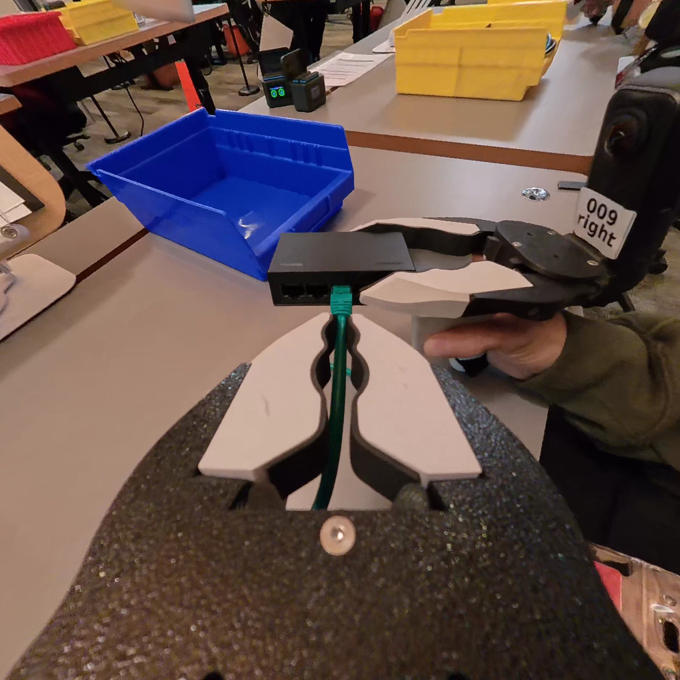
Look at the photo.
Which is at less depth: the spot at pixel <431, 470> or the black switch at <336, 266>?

The spot at pixel <431, 470>.

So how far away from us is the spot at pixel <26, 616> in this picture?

19.8 centimeters.

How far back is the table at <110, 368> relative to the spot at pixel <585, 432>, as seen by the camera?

10.1 centimeters.

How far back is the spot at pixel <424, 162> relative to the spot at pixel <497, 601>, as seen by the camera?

45.3 centimeters.

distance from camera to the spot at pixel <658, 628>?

18.1 centimeters.

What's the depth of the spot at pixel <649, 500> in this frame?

22.0 centimeters.

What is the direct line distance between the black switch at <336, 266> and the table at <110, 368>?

30.4 centimeters.

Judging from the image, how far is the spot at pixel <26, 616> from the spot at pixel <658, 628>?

42.0 centimeters.

